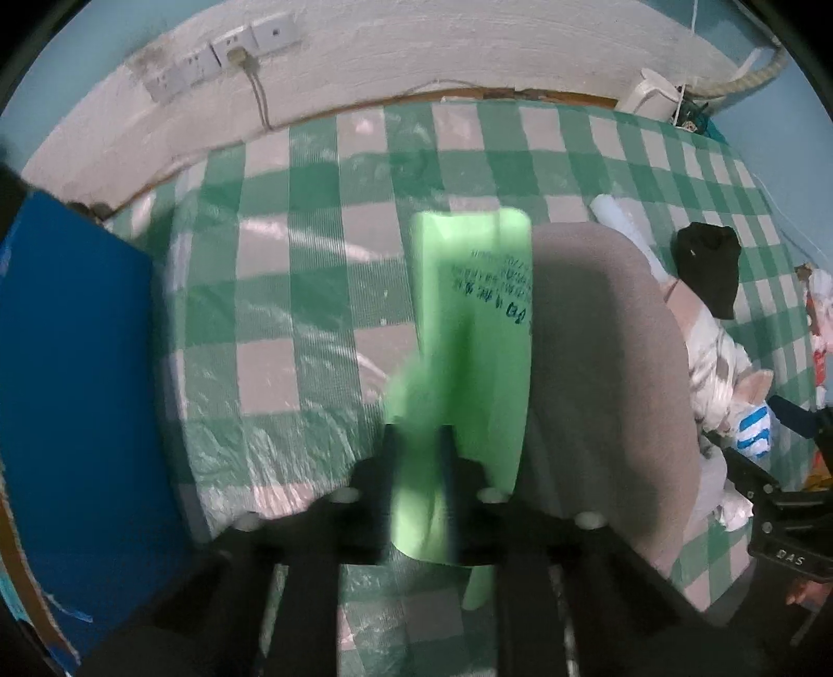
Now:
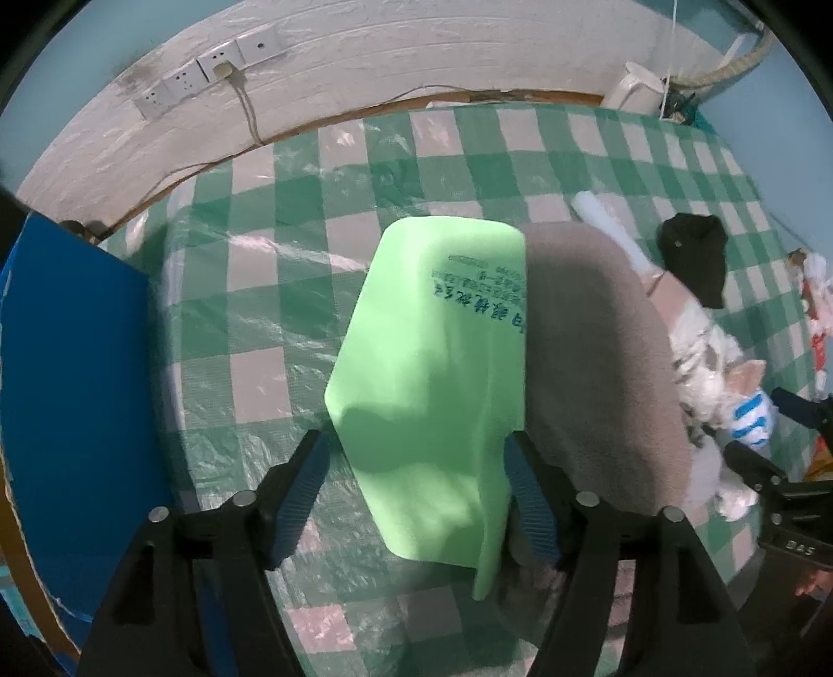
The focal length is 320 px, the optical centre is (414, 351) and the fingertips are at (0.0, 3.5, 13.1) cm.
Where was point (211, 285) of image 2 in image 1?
[219, 270]
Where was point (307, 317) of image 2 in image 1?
[320, 307]
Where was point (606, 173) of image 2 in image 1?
[625, 178]
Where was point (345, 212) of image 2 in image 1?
[362, 201]
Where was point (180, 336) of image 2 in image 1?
[185, 322]
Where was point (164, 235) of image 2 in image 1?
[171, 218]
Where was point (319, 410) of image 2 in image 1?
[328, 404]
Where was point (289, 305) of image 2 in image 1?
[300, 295]
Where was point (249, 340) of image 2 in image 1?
[257, 329]
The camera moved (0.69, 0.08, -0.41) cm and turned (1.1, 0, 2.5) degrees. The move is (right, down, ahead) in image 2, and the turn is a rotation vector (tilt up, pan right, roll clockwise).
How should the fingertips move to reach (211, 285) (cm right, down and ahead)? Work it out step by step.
Same point in image 1: (219, 270)
Lens distortion: too large to triangulate
Depth by eye ~ 14.8 cm
Right of the camera ~ -11.2 cm
Down from the camera ~ -3.6 cm
Offset = (right, down, depth) - fingertips = (-11.2, -3.6, 14.8) - (0.0, 3.5, 13.1) = (-11.2, -7.1, 1.7) cm
Between the fingers? no
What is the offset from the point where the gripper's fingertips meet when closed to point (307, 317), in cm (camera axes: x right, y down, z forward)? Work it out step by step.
Same point in image 1: (320, 307)
Lens distortion: small
Corrected for the turn = (320, 307) rotated by (-1.1, 0, -2.5) degrees = (319, 317)
Disparity in x = 319 - 307 = 12 px
Pixels from centre = 319 - 414 = -95 px
Depth = (focal length * move right - pixels from centre * move ahead) / disparity = (320 * 0.69 - (-95) * (-0.41)) / 12 = (220.8 - 38.95) / 12 = 181.85 / 12 = 15.2 cm
Right of the camera ~ -5.3 cm
Down from the camera ~ -1.7 cm
Offset = (right, down, depth) - fingertips = (-5.3, -1.7, 15.2) - (0.0, 3.5, 13.1) = (-5.3, -5.2, 2.1) cm
Between the fingers? no
